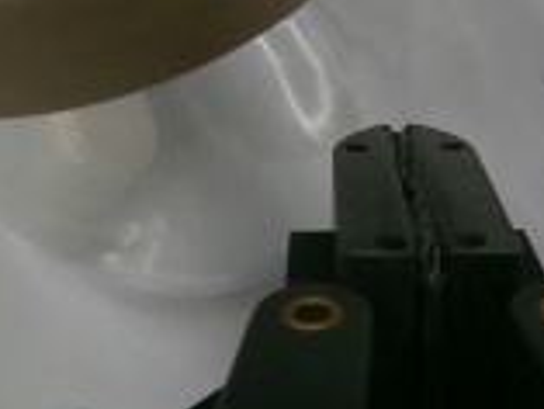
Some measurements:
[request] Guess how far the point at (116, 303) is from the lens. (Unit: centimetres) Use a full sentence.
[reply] The point at (116, 303) appears at a camera distance of 14.3 centimetres.
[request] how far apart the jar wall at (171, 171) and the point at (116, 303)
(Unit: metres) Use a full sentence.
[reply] The vector from the jar wall at (171, 171) to the point at (116, 303) has a length of 0.026 metres.
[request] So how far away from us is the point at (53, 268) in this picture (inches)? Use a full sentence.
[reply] From the lens, the point at (53, 268) is about 5.8 inches away.
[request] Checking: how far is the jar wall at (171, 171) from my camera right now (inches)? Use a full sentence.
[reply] The estimated depth of the jar wall at (171, 171) from the camera is 5.5 inches.
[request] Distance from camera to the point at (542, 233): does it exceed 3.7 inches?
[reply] Yes
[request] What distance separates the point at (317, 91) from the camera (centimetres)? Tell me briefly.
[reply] The point at (317, 91) sits 14.5 centimetres from the camera.
